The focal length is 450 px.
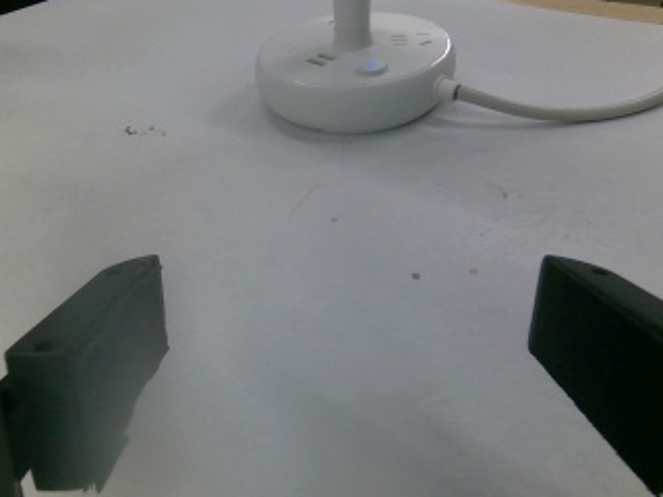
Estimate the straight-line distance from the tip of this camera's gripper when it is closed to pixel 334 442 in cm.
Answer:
5.3

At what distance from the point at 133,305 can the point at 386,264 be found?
4.54 inches

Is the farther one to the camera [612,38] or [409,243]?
[612,38]

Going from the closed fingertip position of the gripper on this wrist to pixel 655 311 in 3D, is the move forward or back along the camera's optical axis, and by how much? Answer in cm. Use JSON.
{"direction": "back", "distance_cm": 3.8}

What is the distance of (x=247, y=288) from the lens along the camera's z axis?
174 millimetres

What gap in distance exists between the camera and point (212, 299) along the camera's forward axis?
17.1 centimetres

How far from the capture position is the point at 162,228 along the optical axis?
20.2 centimetres

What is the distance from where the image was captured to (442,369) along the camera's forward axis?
14.5 cm

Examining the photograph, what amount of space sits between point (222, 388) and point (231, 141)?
0.153 metres

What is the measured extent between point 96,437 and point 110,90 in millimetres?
312

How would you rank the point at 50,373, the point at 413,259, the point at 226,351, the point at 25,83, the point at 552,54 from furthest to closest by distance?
the point at 25,83
the point at 552,54
the point at 413,259
the point at 226,351
the point at 50,373

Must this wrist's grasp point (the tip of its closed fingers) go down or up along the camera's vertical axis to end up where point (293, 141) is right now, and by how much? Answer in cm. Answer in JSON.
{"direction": "up", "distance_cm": 6.5}

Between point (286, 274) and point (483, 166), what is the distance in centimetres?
11.2

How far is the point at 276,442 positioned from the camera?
0.430 feet

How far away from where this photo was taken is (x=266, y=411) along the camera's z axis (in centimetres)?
13.8

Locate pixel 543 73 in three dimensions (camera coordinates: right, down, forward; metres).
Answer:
(0.132, -0.109, 0.287)

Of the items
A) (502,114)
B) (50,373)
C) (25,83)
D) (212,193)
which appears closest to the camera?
(50,373)

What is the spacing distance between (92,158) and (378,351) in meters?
0.201

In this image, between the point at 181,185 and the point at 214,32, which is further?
the point at 214,32

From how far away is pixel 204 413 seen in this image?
138 mm

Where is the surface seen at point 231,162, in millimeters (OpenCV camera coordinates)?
(-54, -46, 237)

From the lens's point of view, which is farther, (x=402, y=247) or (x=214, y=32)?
(x=214, y=32)

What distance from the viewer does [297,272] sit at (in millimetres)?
178

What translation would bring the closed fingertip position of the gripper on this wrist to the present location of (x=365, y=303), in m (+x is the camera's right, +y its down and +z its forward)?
(0.010, 0.014, 0.053)

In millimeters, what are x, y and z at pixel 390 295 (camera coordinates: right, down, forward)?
(22, 17, 168)

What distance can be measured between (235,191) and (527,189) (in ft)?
0.444

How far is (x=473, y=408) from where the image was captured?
136 millimetres
